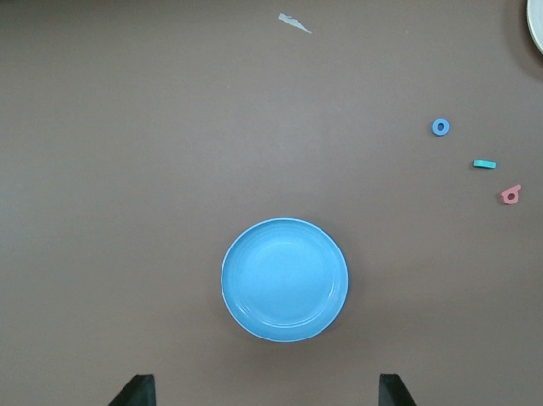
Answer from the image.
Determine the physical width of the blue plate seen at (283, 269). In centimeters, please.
The blue plate seen at (283, 269) is roughly 19.5 centimeters across.
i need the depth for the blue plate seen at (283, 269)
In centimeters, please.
The blue plate seen at (283, 269) has a depth from the camera of 60.6 centimeters.
